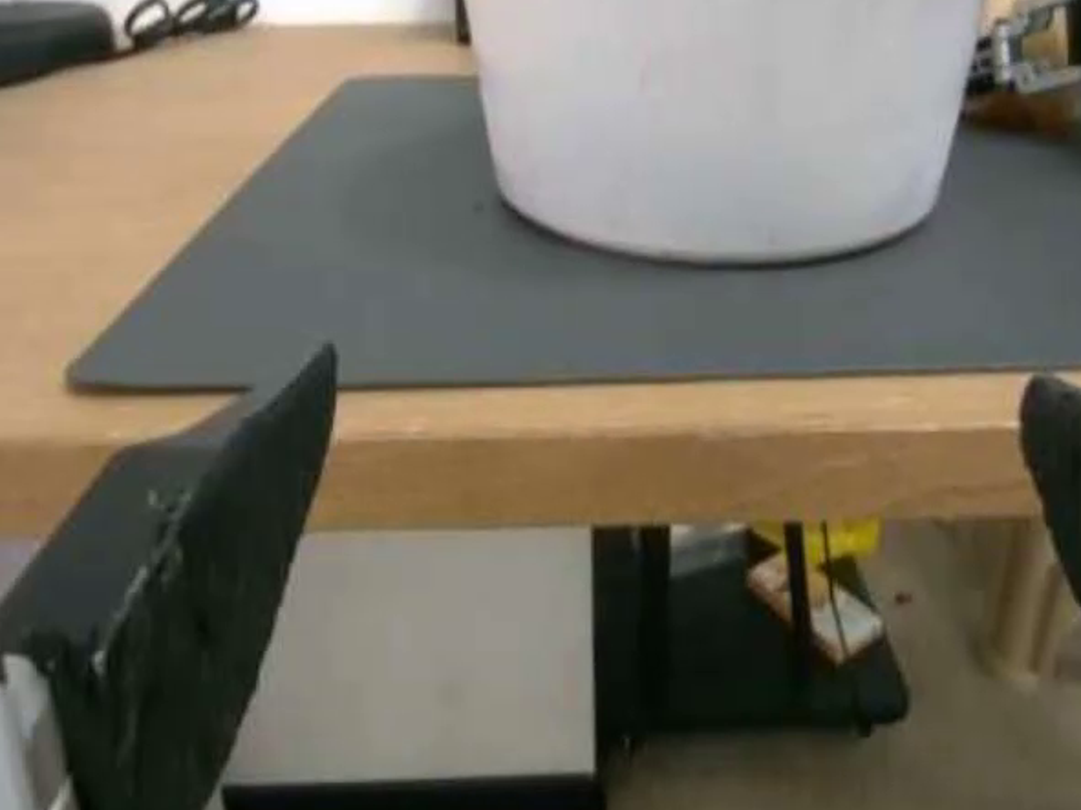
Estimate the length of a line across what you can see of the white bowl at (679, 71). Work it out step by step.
True size ≈ 18.7 cm
Endpoints: (479, 69), (964, 76)
Size in pixels = √((964 - 479)² + (76 - 69)²) = 485 px
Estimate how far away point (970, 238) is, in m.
0.376
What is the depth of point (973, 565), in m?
1.591
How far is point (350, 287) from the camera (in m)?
0.334
